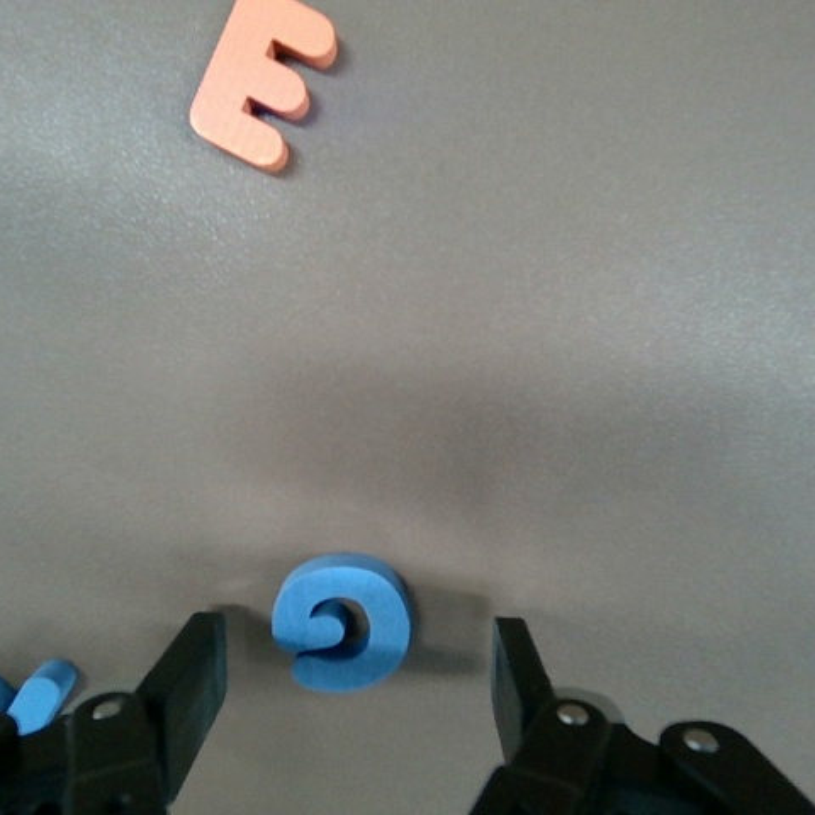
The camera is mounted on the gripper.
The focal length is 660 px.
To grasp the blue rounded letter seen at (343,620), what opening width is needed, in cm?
Approximately 3.2 centimeters

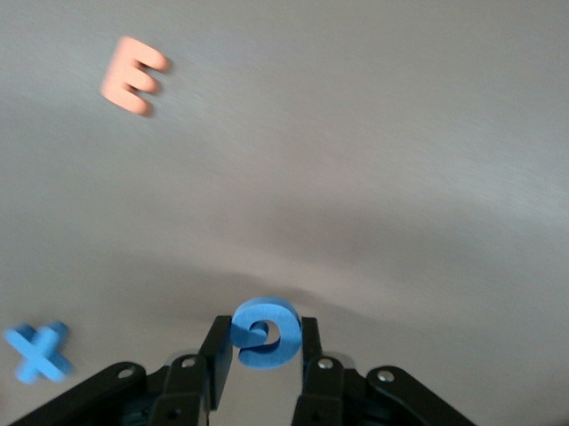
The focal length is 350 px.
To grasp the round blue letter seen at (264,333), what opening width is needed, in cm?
Approximately 3.1 centimeters

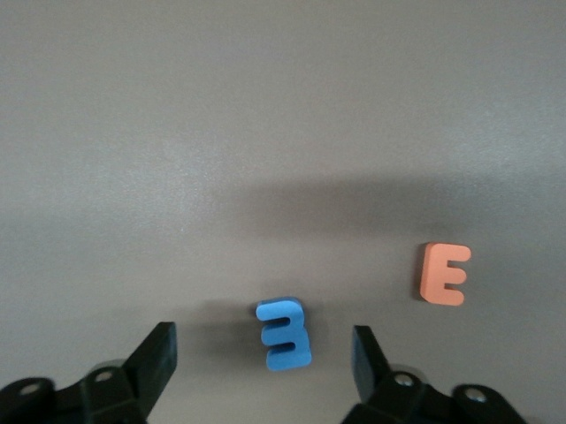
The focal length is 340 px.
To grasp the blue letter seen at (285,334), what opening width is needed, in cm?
Approximately 2.4 centimeters

